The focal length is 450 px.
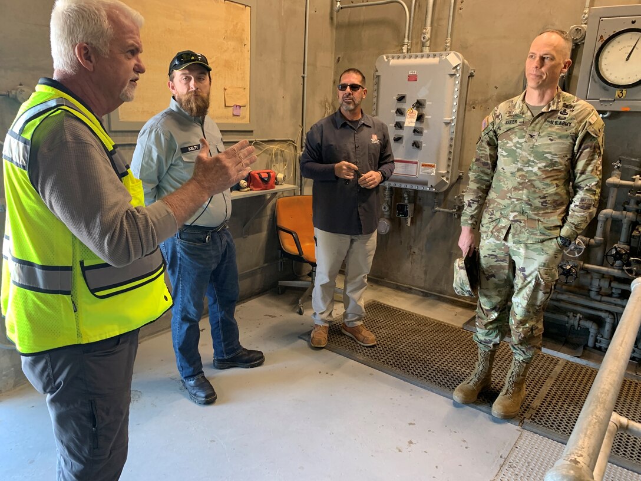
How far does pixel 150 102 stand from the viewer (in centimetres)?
277

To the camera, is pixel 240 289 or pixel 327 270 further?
pixel 240 289

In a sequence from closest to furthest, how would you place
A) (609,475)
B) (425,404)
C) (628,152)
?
(609,475), (425,404), (628,152)

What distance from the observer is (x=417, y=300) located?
391 centimetres

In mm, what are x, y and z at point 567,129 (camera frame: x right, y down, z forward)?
(1152, -515, 2088)

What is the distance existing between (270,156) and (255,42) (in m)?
0.88

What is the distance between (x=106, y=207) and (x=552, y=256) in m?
1.95

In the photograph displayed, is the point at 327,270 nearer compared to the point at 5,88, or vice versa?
the point at 5,88

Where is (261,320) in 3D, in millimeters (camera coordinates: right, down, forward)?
(-450, 611, 3402)

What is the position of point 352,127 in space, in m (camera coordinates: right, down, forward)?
(0.20, -0.71, 2.82)

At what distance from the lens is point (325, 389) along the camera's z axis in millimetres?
2561

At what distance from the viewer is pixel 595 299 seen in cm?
304

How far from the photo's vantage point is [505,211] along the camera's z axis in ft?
7.47

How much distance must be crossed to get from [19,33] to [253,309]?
2.31 m

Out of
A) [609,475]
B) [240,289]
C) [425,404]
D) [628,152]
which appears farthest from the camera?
[240,289]

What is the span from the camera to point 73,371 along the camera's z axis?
118 cm

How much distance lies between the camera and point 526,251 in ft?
7.22

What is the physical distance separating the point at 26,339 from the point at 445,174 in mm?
3001

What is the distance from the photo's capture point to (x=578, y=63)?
9.86 ft

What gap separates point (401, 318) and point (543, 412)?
130 cm

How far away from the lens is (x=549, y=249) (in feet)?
7.03

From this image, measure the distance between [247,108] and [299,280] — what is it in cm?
159

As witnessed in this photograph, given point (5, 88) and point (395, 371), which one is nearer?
point (5, 88)
